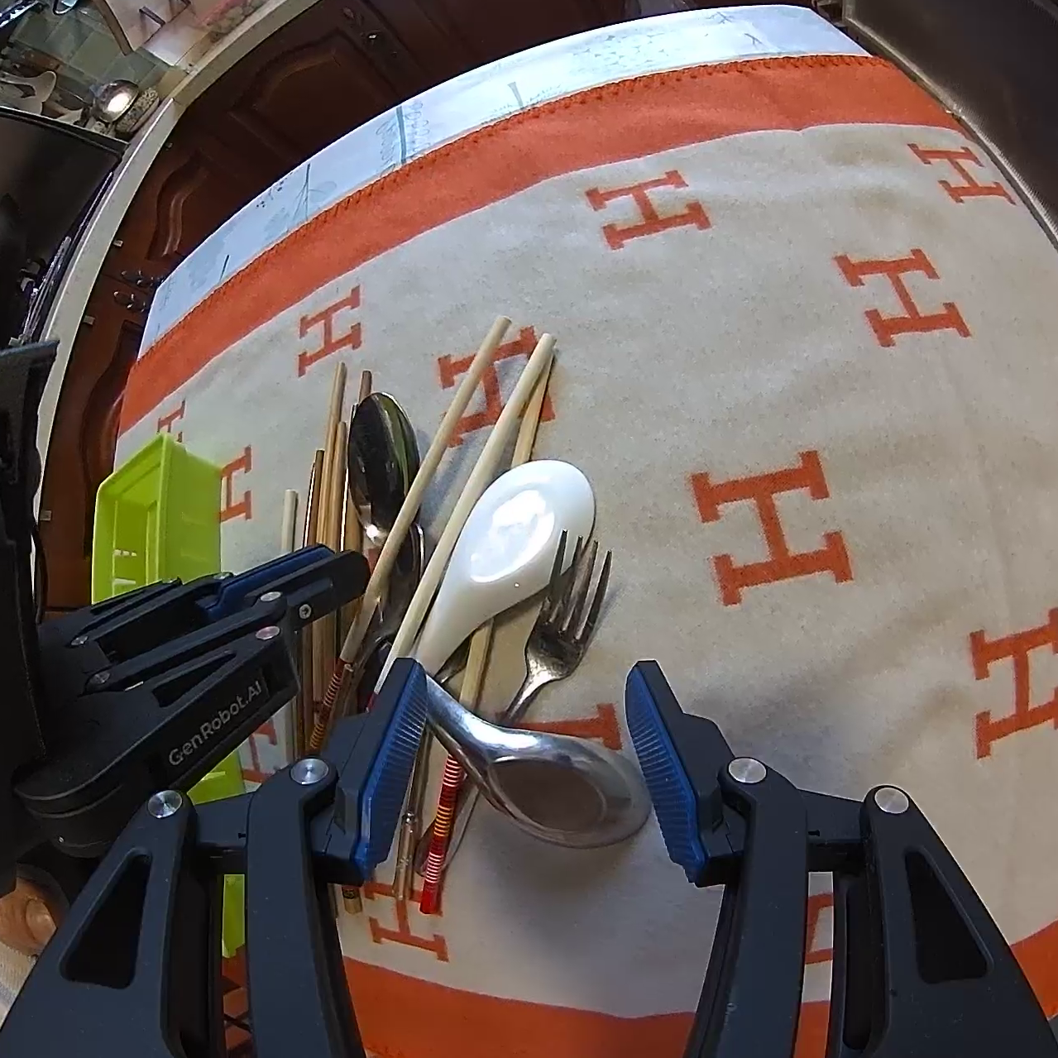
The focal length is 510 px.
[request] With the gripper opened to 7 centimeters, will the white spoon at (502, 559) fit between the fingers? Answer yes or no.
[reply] Yes.
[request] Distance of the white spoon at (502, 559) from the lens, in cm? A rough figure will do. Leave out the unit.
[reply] 17
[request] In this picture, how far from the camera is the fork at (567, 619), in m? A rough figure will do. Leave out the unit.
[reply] 0.17
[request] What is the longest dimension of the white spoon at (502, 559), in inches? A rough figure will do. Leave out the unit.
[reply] 3
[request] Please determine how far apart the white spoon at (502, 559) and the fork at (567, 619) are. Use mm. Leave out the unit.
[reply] 30
